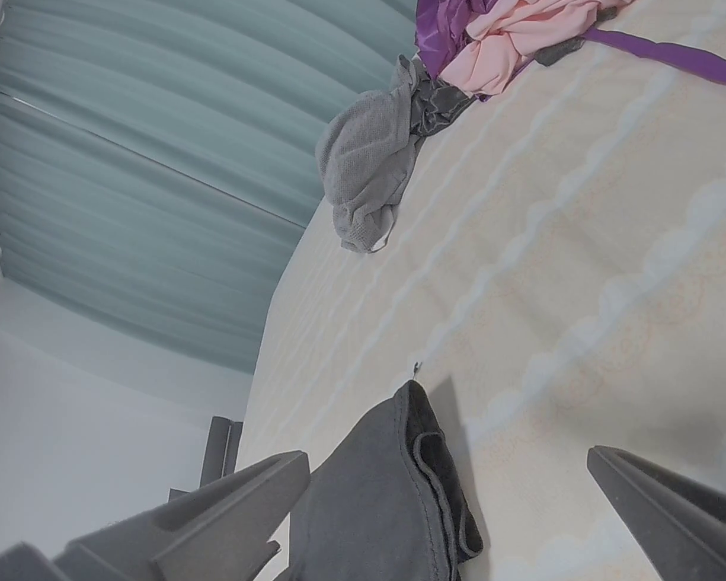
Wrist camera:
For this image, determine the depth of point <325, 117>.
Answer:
about 1.40 m
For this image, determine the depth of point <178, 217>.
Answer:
about 1.74 m
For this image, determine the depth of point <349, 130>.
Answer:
about 0.41 m
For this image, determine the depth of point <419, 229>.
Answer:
about 0.31 m
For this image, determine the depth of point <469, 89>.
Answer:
about 0.30 m
